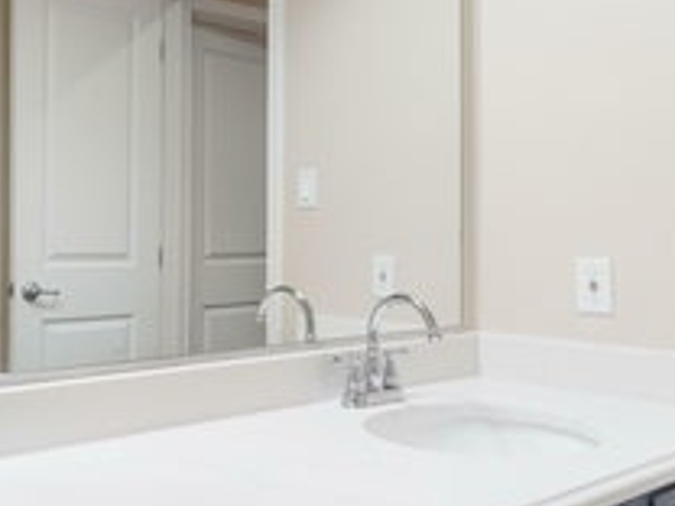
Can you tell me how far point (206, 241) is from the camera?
1.51 metres

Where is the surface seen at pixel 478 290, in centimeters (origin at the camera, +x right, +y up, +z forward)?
(29, -9, 199)

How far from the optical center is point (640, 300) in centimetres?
178

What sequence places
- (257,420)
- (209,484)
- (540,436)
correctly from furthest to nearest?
(540,436), (257,420), (209,484)

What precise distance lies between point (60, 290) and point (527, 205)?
1088 millimetres

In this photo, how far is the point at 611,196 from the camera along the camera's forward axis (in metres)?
1.80

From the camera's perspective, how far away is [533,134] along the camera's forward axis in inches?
74.6

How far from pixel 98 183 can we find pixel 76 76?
190 millimetres

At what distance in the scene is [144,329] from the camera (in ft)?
4.38

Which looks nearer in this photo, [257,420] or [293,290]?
[257,420]

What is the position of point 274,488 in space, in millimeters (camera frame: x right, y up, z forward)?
(-92, -299, 1028)

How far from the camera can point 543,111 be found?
74.0 inches

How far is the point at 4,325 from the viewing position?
112cm

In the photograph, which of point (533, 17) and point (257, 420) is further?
point (533, 17)

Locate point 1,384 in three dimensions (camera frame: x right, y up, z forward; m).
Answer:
(-0.49, -0.19, 1.08)

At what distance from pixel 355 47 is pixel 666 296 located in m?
0.79

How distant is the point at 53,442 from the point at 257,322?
1.81 feet

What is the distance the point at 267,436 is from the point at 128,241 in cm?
41

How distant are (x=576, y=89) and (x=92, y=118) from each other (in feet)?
3.37

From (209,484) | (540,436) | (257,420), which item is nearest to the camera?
(209,484)

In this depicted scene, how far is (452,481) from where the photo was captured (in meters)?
1.12

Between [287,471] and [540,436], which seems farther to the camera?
[540,436]

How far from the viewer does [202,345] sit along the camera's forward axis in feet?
4.72
